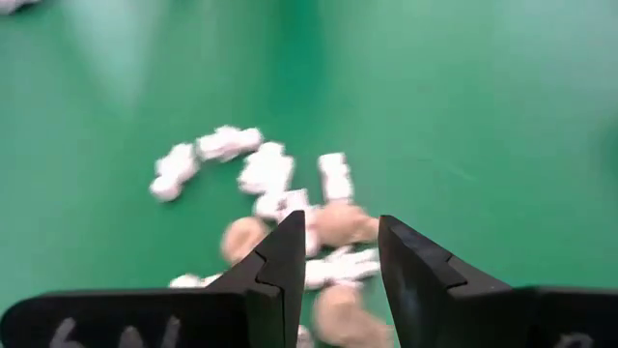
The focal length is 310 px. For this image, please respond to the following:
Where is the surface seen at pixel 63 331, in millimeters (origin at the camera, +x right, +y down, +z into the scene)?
(-29, 18, 36)

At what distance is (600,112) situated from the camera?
0.206m

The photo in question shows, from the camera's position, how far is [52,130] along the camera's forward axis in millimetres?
207

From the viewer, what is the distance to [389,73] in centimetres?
23.8

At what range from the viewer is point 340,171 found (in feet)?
0.550

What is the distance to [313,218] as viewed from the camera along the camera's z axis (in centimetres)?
15.2

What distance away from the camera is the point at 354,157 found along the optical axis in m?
0.185

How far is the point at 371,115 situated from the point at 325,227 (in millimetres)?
95

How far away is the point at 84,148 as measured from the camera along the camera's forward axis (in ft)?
0.642

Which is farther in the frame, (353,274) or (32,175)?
(32,175)

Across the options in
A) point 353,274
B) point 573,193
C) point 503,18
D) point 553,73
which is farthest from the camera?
point 503,18

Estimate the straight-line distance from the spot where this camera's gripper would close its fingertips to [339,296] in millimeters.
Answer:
34

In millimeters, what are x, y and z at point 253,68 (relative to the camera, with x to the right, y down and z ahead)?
(-45, -85, 247)

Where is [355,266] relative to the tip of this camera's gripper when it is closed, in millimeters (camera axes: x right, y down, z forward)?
(9, 22, 30)

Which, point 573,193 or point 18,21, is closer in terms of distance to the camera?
point 573,193

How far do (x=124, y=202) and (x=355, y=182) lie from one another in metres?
0.127

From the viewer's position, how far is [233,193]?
171 mm

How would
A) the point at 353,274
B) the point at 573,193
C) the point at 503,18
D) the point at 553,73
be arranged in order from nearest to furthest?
1. the point at 353,274
2. the point at 573,193
3. the point at 553,73
4. the point at 503,18

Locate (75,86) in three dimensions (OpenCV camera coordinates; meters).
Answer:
(-0.180, -0.068, 0.237)

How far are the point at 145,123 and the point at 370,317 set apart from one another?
184mm

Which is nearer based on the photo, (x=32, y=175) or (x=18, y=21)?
(x=32, y=175)

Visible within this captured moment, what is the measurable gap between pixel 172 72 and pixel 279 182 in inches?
5.88

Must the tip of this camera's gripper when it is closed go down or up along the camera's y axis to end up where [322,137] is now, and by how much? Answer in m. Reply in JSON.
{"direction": "up", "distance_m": 0.042}

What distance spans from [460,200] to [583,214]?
60mm

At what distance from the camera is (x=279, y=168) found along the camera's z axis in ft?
0.555

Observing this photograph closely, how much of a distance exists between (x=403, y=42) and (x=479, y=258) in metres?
0.196

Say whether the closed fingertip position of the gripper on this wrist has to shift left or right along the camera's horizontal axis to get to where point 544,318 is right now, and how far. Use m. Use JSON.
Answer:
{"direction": "right", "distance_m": 0.019}
